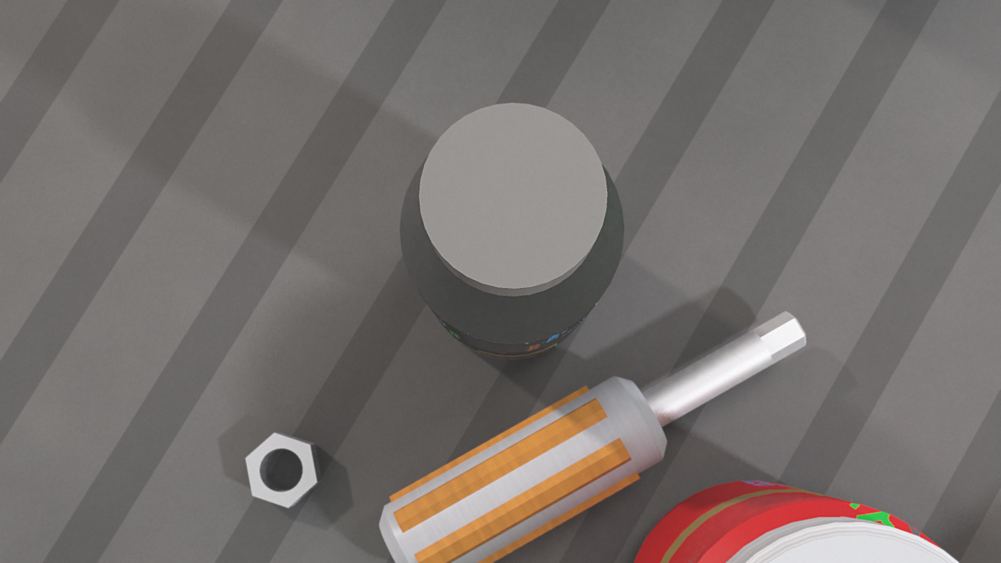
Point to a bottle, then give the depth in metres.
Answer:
[512,230], 0.195 metres

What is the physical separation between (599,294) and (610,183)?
0.068 feet

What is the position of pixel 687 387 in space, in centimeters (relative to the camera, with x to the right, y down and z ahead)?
(4.4, 2.5, 29.2)

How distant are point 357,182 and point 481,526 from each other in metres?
0.09

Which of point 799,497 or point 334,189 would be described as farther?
point 334,189

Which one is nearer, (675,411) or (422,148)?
(675,411)

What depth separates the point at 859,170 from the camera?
1.034 ft

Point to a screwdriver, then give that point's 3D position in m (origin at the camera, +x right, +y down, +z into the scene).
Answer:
(564,457), at (0.015, 0.041, 0.284)

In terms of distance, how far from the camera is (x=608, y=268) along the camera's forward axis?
0.741 feet

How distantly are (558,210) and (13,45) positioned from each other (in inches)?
7.50

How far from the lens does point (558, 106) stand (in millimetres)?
317

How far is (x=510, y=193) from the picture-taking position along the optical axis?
19.6 cm

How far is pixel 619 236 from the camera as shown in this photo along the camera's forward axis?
0.748 feet

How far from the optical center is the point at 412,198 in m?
0.23

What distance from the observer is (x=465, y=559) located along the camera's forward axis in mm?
285

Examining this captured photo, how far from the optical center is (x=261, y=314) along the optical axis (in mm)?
312

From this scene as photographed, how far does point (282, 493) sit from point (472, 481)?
0.05 meters

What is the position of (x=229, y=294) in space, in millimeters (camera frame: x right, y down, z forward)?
(-69, 3, 312)

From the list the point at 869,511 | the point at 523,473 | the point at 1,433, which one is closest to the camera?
the point at 869,511
